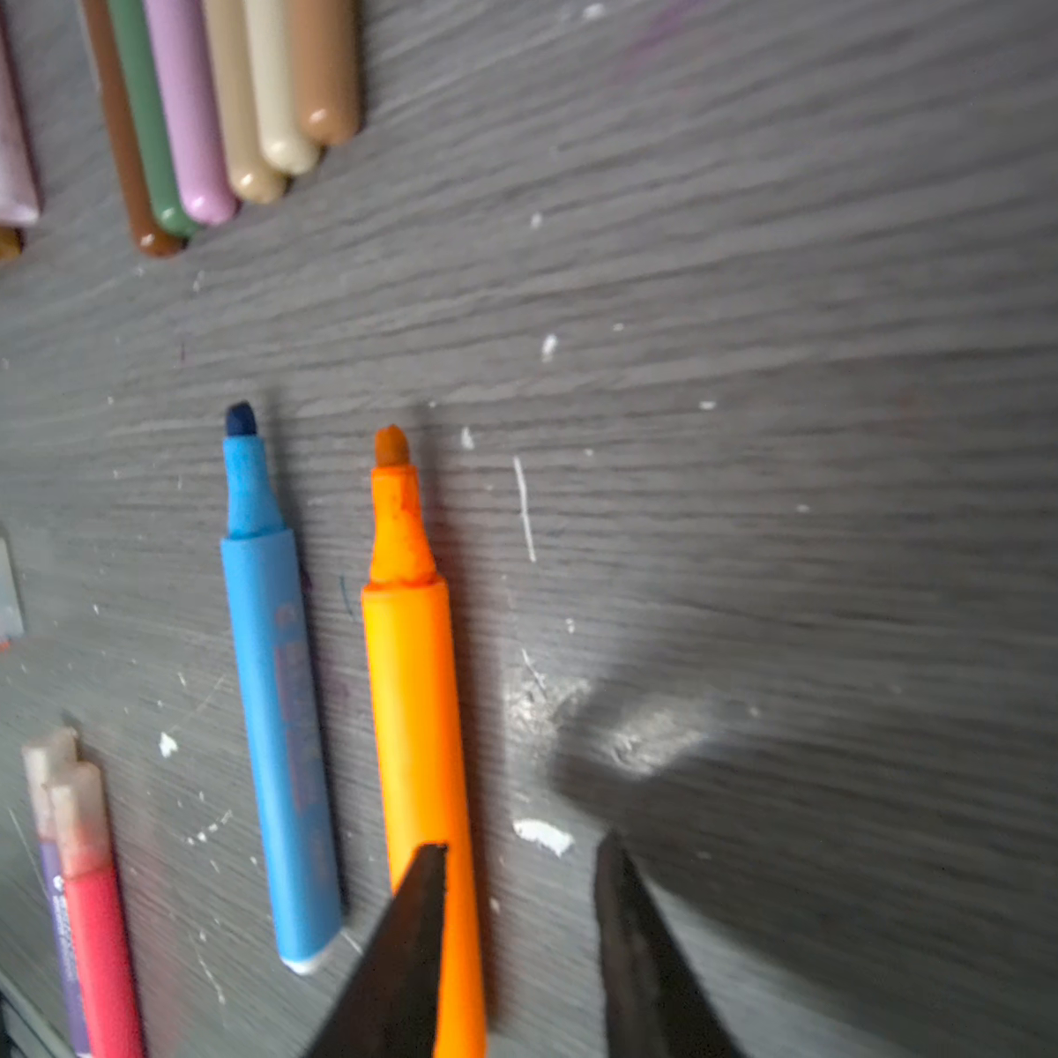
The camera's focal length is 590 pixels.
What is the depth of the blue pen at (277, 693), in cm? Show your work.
True size ≈ 12.0 cm
Edge pixels: (240, 403), (313, 970)
Size in the image = sqrt((313 - 240)^2 + (970 - 403)^2) = 572 px
Distance from the camera = focal length * true size / size in the image = 590 * 12.0 / 572 = 12.4 cm
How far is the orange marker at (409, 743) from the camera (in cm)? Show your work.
True size ≈ 1.5 cm
Edge pixels: (377, 747), (461, 739)
Size in the image = sqrt((461 - 377)^2 + (747 - 739)^2) = 84 px
Distance from the camera = focal length * true size / size in the image = 590 * 1.5 / 84 = 10.5 cm
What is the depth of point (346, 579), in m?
0.126
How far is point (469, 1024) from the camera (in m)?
0.114
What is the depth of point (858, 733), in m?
0.078
